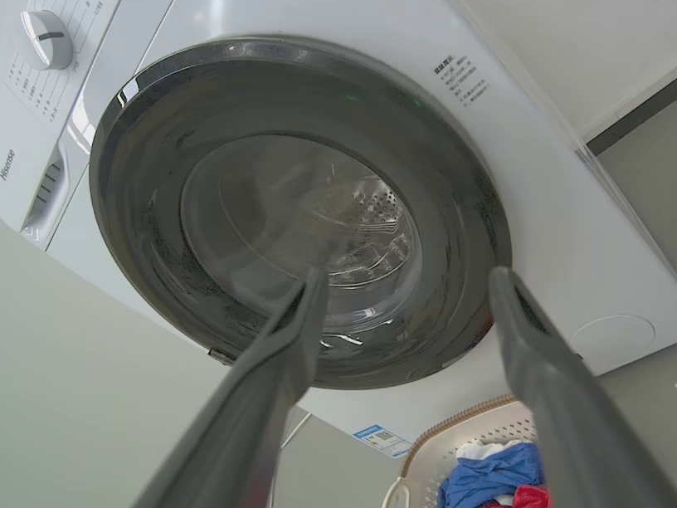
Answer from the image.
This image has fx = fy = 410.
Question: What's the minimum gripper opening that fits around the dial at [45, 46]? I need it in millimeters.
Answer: 47 millimeters

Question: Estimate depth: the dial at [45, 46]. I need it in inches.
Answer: 15.1 inches

